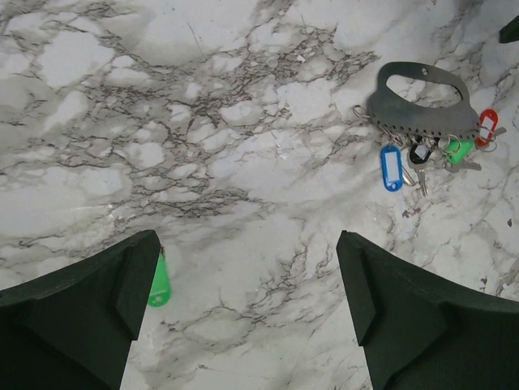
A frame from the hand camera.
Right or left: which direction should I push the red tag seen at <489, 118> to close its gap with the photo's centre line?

left

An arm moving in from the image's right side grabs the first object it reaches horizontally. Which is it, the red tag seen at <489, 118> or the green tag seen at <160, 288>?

the red tag

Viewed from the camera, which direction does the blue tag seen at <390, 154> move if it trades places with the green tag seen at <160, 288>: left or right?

left

